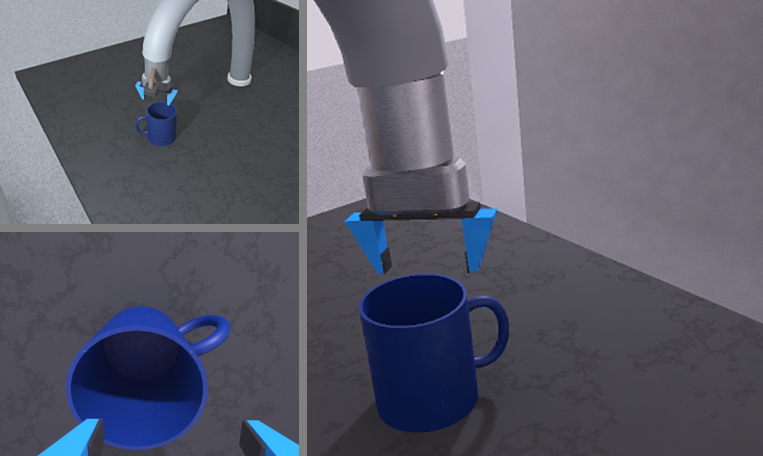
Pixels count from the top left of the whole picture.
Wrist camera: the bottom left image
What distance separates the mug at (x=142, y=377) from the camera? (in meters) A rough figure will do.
It's roughly 0.23m from the lens.
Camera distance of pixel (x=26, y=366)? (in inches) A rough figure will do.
It's about 9in away.
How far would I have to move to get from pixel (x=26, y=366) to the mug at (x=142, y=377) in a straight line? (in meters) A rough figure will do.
Somewhere around 0.14m.
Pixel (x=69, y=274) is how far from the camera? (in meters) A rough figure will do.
0.20m, roughly.
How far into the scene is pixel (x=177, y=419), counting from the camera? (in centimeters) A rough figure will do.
The camera is 15cm from pixel (x=177, y=419).
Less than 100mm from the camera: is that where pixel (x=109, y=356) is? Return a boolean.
False
